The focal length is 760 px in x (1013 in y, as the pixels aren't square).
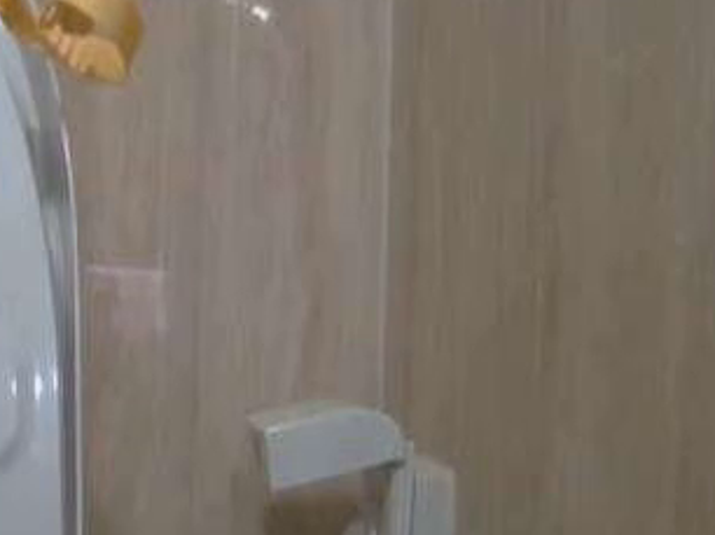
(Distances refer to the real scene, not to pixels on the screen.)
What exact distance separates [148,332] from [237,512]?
14.5 centimetres

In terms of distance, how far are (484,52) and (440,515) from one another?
0.873 ft

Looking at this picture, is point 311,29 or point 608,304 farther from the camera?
point 311,29

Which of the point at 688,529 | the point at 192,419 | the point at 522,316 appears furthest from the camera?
the point at 192,419

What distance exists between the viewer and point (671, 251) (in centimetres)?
42.7

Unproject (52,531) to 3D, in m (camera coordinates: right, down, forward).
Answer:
(-0.125, 0.081, 0.291)

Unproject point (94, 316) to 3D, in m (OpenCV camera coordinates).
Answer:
(-0.230, 0.031, 0.640)

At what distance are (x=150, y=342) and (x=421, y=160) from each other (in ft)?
0.89

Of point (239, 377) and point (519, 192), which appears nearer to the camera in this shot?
point (519, 192)

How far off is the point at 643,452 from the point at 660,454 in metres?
0.01

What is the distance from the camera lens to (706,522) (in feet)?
1.28

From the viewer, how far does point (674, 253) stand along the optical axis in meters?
0.43

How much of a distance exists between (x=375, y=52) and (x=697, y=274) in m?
0.43

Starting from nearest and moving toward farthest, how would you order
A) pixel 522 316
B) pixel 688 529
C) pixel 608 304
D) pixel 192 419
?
pixel 688 529, pixel 608 304, pixel 522 316, pixel 192 419

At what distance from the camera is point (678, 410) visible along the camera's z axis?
0.41 meters

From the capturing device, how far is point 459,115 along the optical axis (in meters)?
0.65

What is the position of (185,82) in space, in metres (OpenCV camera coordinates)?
(-0.159, -0.126, 0.695)

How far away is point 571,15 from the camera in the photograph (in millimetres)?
524

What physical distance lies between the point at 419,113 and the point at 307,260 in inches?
5.57

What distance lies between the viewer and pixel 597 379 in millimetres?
474

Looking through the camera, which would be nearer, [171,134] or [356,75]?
[171,134]

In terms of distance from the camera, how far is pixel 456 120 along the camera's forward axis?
2.149 feet

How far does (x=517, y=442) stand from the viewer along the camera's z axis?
53.9 centimetres
